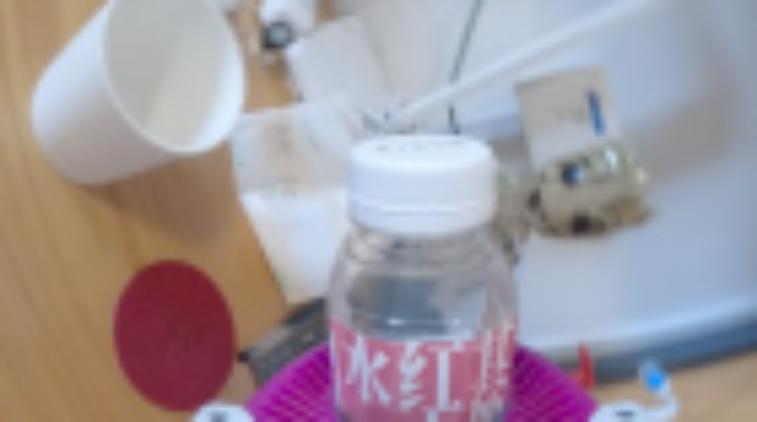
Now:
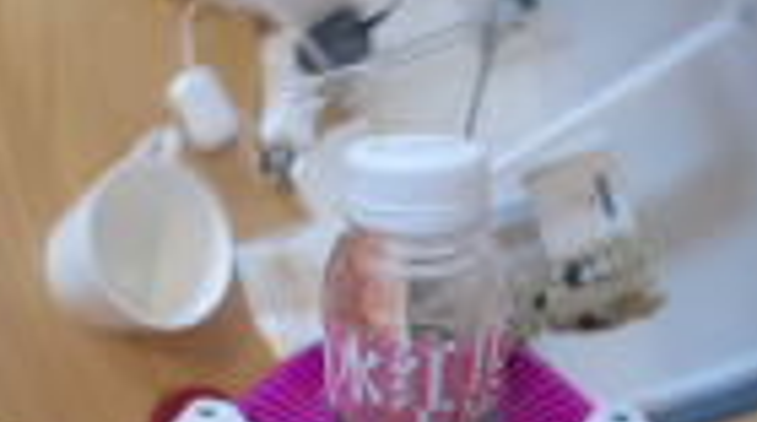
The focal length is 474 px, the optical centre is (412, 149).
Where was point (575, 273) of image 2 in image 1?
[570, 173]
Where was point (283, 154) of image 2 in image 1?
[284, 31]
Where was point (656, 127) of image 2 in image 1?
[648, 55]
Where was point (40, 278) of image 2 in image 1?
[24, 121]
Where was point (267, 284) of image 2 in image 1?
[259, 155]
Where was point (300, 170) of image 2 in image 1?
[297, 53]
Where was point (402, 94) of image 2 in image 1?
[400, 0]
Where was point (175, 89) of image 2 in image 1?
out of view
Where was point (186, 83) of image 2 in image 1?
out of view
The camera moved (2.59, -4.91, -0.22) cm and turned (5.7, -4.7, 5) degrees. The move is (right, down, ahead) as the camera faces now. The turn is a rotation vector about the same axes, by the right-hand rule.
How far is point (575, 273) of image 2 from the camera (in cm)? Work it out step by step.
Same point in image 1: (570, 173)
Lens distortion: too large to triangulate
Estimated depth: about 30.0 cm
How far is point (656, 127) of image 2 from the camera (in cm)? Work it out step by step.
Same point in image 1: (648, 55)
Lens distortion: too large to triangulate
Estimated depth: about 39.6 cm
